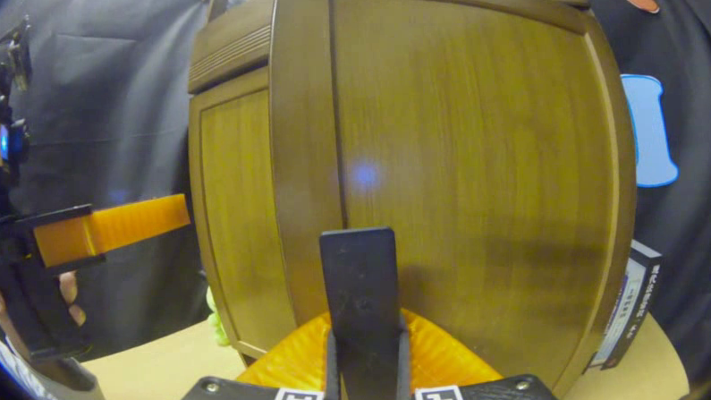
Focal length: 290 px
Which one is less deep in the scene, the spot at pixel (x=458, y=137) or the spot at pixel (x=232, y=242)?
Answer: spot at pixel (x=458, y=137)
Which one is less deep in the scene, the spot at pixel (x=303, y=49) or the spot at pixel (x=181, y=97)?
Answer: spot at pixel (x=303, y=49)
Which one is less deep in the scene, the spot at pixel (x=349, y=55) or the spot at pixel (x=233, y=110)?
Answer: spot at pixel (x=349, y=55)
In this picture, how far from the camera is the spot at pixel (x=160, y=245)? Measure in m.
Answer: 0.789
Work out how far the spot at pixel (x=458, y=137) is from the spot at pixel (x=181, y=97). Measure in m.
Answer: 1.023
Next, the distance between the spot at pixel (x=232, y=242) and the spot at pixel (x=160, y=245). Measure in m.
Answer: 0.647
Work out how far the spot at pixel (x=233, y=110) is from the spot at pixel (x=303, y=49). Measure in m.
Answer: 0.236
